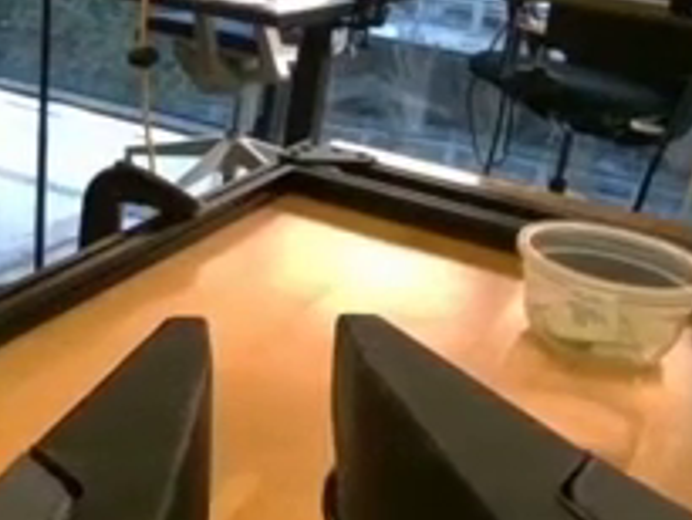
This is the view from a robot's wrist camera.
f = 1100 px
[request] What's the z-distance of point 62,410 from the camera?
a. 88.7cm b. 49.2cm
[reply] b
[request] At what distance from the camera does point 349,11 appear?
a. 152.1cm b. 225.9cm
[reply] b
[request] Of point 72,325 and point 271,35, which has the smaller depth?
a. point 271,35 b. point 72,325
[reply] b
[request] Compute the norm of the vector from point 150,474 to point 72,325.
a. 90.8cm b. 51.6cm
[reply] b
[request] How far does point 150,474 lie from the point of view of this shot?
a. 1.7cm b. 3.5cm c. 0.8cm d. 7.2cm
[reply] d
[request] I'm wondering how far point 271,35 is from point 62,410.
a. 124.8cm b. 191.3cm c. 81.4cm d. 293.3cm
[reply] b
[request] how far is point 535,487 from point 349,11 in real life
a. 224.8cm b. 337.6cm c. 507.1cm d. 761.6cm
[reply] a
